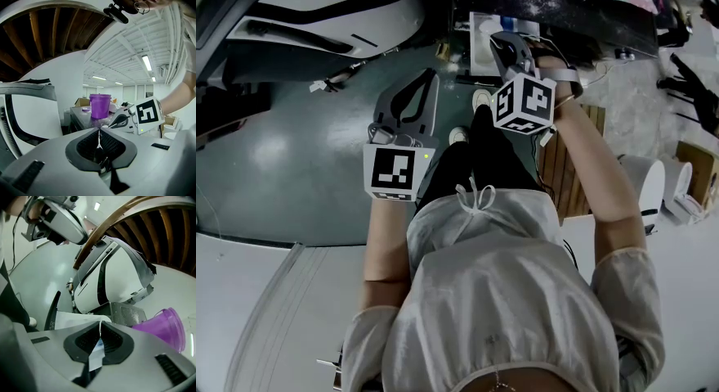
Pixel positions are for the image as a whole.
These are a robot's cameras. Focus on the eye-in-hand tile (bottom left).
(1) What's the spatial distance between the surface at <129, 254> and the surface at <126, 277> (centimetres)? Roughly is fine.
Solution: About 15 centimetres.
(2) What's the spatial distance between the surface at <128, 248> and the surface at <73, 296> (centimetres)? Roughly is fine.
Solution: About 90 centimetres.
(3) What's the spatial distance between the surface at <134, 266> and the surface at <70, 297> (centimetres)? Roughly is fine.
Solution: About 96 centimetres.
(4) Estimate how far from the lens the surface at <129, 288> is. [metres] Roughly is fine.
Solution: About 0.38 metres.
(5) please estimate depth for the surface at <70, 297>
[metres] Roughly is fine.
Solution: About 0.93 metres.
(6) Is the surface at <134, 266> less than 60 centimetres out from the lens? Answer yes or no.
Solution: Yes.
